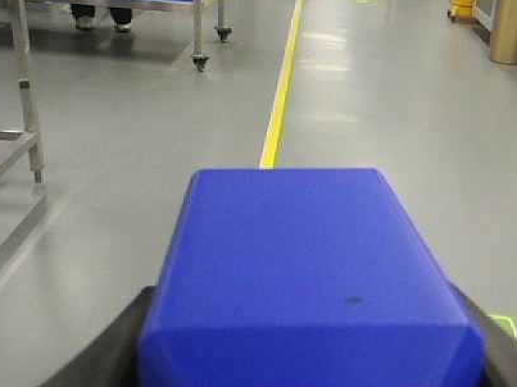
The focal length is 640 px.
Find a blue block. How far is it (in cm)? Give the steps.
Location: (308, 335)
Opposite edges: (141, 335), (480, 335)
Size in pixels = 480 - 141 = 339 px
True size ≈ 4.6 cm
Distance = focal length × true size / size in pixels = 640 × 4.6 / 339 = 8.7 cm
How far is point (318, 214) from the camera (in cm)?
12.3
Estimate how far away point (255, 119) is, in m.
3.032
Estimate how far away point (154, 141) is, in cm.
271.2
